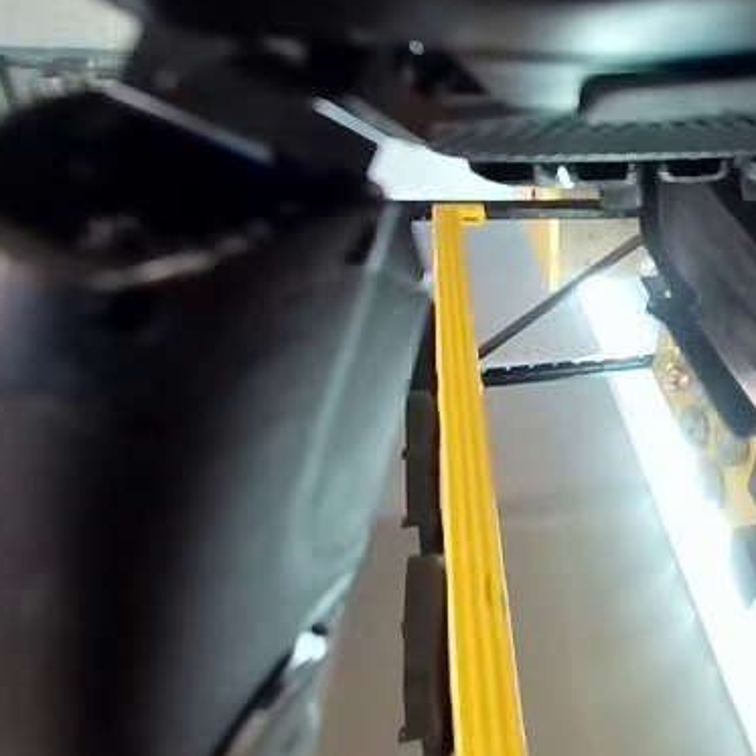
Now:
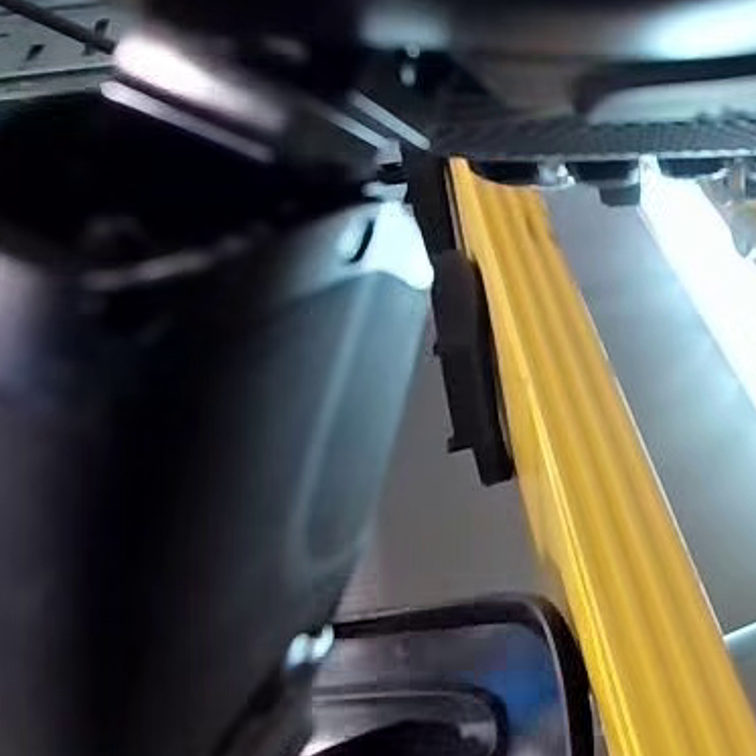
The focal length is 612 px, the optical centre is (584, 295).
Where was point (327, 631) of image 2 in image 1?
on the gripper
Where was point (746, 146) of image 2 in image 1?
on the gripper
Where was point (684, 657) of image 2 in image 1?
out of view
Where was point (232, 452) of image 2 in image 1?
on the gripper
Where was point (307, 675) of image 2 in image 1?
on the gripper
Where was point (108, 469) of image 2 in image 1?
on the gripper
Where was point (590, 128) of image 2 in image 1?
on the gripper
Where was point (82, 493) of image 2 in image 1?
on the gripper
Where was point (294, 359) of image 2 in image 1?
on the gripper
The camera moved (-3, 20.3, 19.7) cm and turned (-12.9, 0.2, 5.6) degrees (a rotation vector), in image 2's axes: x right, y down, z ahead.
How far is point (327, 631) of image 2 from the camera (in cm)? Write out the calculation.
Same point in image 1: it moves with the camera, so can't triangulate
Depth by eye: about 8.6 cm
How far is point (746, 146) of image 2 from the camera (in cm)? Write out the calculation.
Same point in image 1: it moves with the camera, so can't triangulate
Depth by eye: about 7.2 cm
